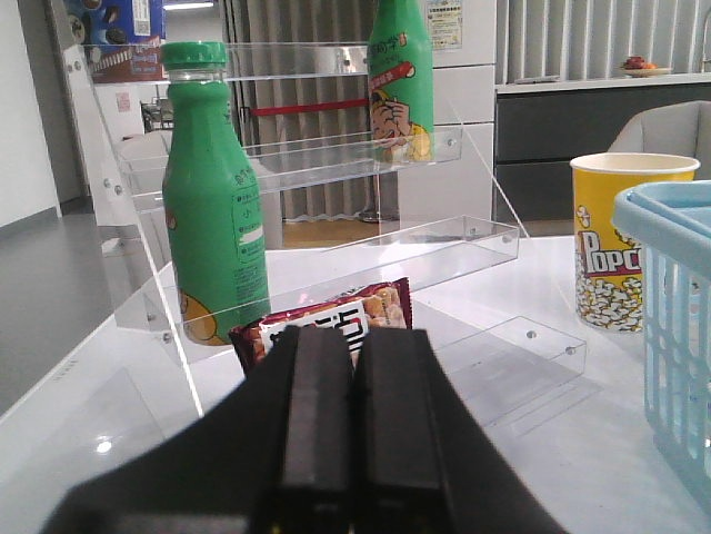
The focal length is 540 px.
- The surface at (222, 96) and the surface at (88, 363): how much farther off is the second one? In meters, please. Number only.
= 0.235
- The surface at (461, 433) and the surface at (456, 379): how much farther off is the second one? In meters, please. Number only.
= 0.432
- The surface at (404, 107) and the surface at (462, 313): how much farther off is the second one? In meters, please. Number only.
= 0.139
